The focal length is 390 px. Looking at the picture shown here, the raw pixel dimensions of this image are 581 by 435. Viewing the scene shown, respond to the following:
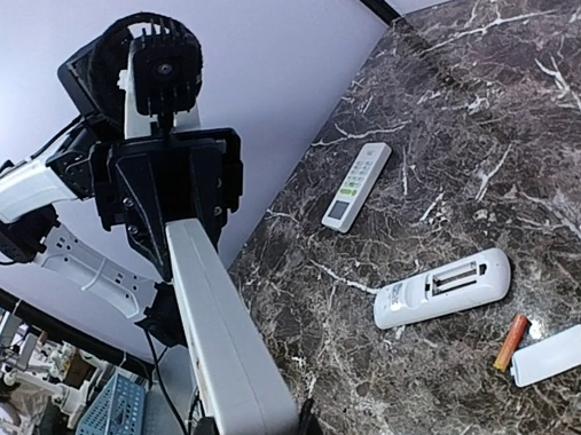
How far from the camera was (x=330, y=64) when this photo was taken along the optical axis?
0.814 meters

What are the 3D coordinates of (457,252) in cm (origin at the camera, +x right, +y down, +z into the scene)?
(15.9, 3.2, 34.8)

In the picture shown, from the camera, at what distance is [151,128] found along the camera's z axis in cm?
24.1

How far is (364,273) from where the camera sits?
1.467 feet

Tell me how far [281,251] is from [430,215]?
304mm

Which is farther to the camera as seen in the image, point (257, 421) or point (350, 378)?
point (350, 378)

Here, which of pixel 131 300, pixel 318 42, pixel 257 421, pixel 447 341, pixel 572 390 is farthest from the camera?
pixel 318 42

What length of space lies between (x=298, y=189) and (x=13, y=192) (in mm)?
484

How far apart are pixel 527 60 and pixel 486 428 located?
389 millimetres

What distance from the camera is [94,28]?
2.111 ft

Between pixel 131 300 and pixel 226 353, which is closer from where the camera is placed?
pixel 226 353

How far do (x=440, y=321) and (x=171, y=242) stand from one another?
0.252m

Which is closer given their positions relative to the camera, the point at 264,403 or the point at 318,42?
the point at 264,403

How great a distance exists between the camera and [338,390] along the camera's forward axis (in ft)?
1.227

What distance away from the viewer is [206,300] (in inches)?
4.89

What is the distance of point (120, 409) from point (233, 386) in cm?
79.4

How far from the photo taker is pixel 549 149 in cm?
30.9

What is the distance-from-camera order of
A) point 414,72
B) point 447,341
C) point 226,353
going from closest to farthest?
point 226,353 < point 447,341 < point 414,72

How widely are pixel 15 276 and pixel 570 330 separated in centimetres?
92.0

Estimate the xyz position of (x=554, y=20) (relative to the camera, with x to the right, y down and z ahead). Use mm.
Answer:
(325, -240, 365)

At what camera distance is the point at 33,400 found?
2.370 metres

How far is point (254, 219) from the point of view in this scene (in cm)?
83.7

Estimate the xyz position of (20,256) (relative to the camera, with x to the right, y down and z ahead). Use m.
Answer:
(-0.378, 0.053, 0.458)
